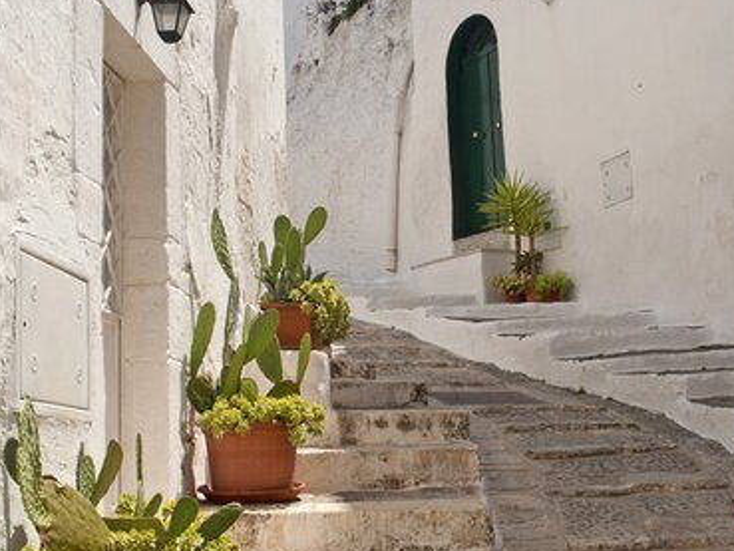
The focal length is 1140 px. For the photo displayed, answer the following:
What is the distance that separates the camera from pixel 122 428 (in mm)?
4188

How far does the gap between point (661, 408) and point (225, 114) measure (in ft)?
9.26

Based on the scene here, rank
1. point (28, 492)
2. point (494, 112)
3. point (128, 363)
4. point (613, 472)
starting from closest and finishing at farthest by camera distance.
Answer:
point (28, 492) → point (128, 363) → point (613, 472) → point (494, 112)

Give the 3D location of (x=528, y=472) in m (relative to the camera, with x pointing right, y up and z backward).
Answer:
(0.72, -0.89, -5.09)

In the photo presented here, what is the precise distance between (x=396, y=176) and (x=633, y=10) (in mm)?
4935

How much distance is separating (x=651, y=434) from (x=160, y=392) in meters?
2.62

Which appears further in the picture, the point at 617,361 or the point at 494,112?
the point at 494,112

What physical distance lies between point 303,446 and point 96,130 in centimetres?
192

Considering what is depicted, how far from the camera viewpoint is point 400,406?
223 inches

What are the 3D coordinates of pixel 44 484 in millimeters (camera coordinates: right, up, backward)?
(-808, -527, -2957)

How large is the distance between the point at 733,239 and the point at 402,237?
19.2 ft

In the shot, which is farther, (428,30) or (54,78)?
(428,30)

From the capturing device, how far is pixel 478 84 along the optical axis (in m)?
11.7

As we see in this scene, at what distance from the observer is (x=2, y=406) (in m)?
2.93

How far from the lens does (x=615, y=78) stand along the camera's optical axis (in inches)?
349

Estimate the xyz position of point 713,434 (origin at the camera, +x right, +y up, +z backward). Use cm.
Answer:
(171, -79, -552)

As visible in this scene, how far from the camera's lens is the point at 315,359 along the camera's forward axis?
17.9ft

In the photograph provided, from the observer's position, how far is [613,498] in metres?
4.72

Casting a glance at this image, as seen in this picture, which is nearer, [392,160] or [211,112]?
[211,112]

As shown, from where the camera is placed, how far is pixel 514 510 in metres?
4.56

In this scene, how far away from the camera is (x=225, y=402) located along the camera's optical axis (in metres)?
4.48

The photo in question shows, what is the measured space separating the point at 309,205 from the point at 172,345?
1139cm

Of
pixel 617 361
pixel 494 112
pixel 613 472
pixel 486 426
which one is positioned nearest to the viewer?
pixel 613 472
